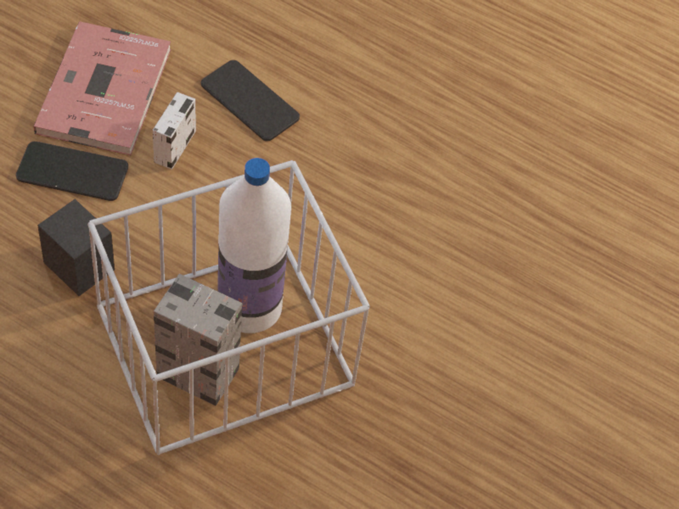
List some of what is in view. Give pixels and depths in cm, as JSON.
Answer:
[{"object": "box", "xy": [197, 336], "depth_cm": 174.9}]

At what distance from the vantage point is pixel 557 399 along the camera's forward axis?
1.92m

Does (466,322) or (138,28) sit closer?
(466,322)

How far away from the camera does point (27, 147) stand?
2.07 m

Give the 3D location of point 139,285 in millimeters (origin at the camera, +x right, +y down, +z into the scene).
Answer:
(-272, 42, 1967)

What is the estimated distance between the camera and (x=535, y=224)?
6.818ft

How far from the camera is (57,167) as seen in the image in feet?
6.74

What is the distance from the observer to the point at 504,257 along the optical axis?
204.2 cm

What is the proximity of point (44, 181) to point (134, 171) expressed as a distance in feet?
0.42

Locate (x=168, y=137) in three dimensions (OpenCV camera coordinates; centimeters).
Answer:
(-23.9, -16.4, 201.8)

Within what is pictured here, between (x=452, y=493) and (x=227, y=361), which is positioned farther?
(x=452, y=493)

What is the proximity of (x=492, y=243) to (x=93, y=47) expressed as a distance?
26.30 inches

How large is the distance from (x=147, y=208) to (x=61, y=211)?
172mm

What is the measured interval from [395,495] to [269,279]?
31.7 centimetres

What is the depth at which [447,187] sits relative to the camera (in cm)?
210.1

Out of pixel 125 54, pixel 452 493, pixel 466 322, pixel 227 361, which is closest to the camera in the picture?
pixel 227 361

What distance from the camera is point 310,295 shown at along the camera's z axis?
1970mm

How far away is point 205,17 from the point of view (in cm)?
224.7
